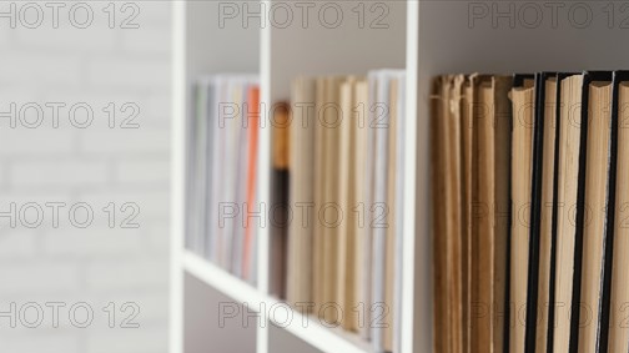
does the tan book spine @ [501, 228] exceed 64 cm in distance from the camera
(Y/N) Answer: Y.
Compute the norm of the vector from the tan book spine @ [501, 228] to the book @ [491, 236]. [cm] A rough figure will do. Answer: Approximately 1 cm.
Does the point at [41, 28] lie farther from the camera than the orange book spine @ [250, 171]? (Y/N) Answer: Y.
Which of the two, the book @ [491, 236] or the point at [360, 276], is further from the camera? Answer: The point at [360, 276].
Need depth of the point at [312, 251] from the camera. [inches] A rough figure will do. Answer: Approximately 51 in.
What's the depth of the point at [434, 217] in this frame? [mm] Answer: Approximately 1066 mm.
